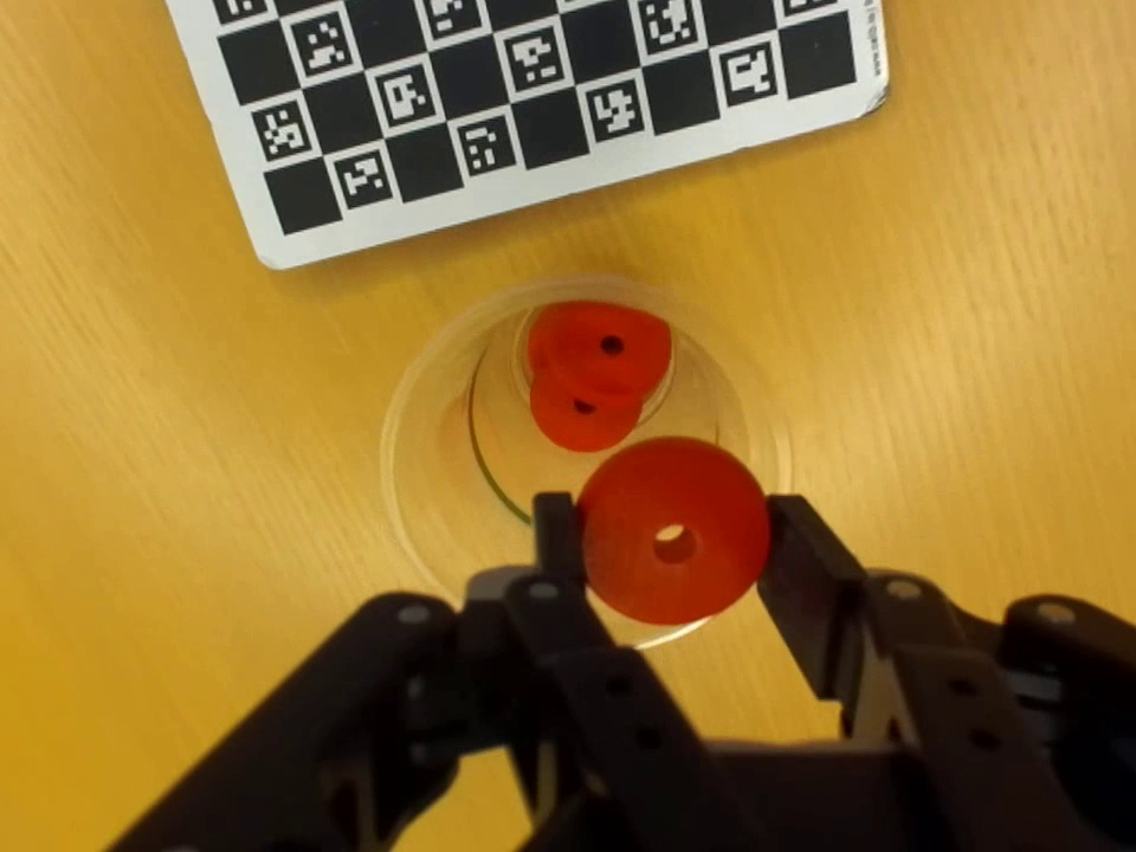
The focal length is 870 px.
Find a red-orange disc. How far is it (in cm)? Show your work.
Position in the image: (671, 498)
Edge pixels: (663, 438), (687, 622)
Apparent size = sqrt((687 - 663)**2 + (622 - 438)**2) = 186 px
Physical size ~ 3.6 cm
Distance from the camera = focal length * physical size / apparent size = 870 * 3.6 / 186 = 16.8 cm
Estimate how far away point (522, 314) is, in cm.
29.8
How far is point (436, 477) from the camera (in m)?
0.323
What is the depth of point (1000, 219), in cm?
26.9
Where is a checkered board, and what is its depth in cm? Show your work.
Position in the image: (413, 116)
Edge pixels: (214, 133), (800, 133)
Apparent size = 800 - 214 = 586 px
Physical size ~ 17.8 cm
Distance from the camera = focal length * physical size / apparent size = 870 * 17.8 / 586 = 26.4 cm
